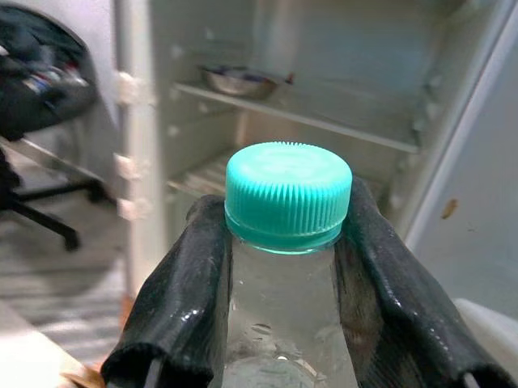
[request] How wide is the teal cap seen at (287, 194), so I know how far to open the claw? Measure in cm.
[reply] 2.7
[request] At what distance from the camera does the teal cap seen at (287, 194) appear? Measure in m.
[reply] 0.064
